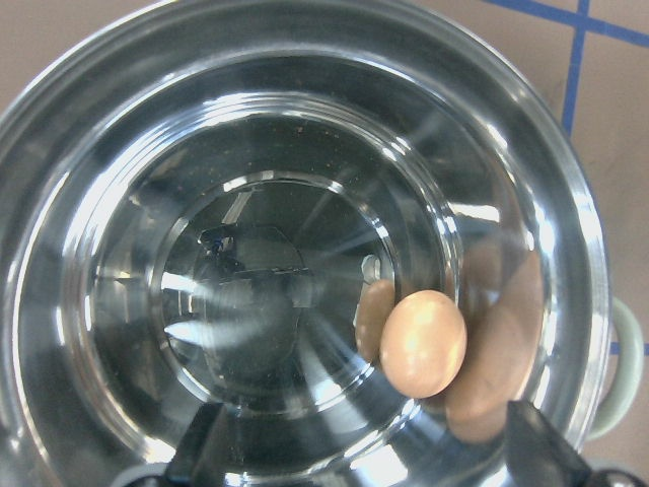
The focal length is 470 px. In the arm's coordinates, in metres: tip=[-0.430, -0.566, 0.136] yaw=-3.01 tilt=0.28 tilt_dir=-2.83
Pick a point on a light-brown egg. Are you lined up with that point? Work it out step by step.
Light-brown egg: at (424, 334)
Spot straight below the gripper: (299, 339)
Error right in the picture ~ 0.056 m
Error up in the picture ~ 0.008 m
Picture right, in the arm's axes = (cos(yaw), sin(yaw)) = (cos(-3.01), sin(-3.01)) = (-0.991, -0.131)
Picture up, in the arm's axes = (-sin(yaw), cos(yaw)) = (0.131, -0.991)
Move = error right * picture right + error up * picture up = 0.056 * (-0.991, -0.131) + 0.008 * (0.131, -0.991) = (-0.054, -0.015) m
New position = tip + move = (-0.430, -0.566) + (-0.054, -0.015) = (-0.484, -0.581) m
Length of the move = sqrt((-0.054)**2 + (-0.015)**2) = 0.056 m
Lined up (within 0.02 m)? 0.056 >= 0.02, so no
